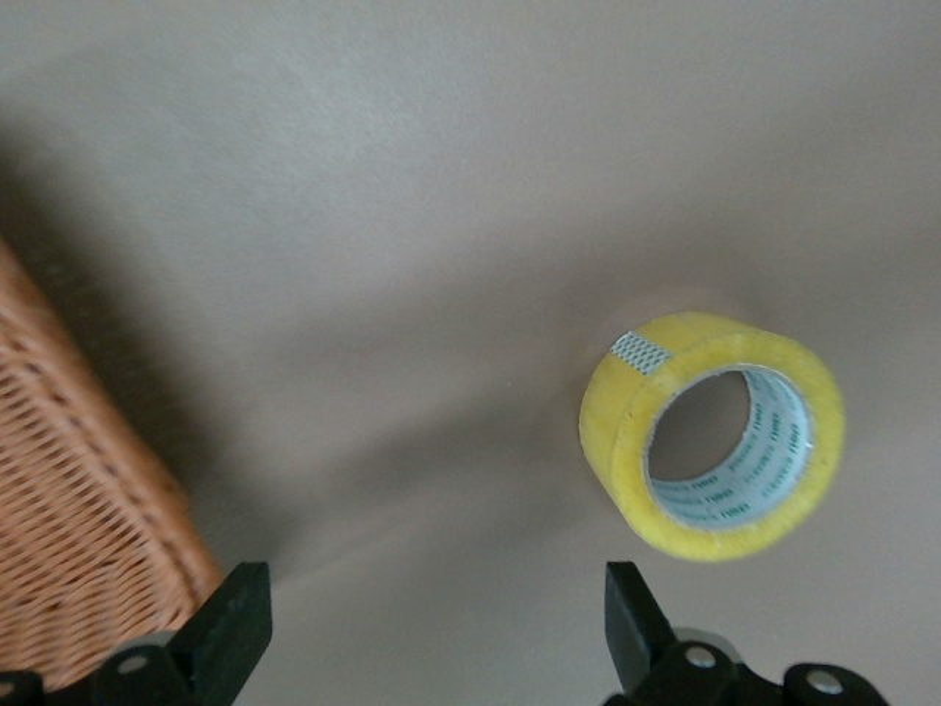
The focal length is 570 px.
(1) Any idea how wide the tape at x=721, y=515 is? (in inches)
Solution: 4.8 in
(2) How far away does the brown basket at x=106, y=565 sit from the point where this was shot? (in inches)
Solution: 10.6 in
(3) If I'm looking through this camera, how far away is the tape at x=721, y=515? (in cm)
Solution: 27.5 cm
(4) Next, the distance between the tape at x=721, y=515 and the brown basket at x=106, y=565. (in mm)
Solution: 296 mm
